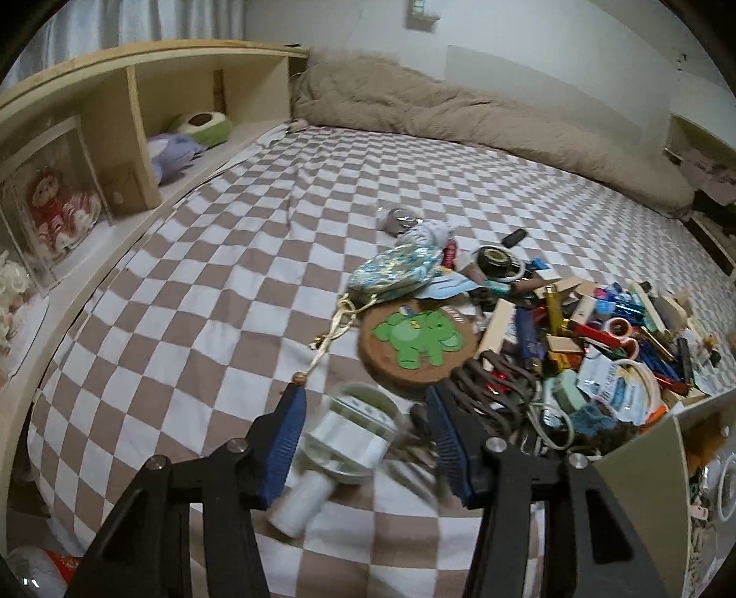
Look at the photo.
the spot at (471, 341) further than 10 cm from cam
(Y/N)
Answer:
Y
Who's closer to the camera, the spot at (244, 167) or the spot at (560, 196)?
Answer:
spot at (244, 167)
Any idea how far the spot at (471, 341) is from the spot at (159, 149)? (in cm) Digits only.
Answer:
60.6
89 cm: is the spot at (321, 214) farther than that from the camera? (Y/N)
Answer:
N
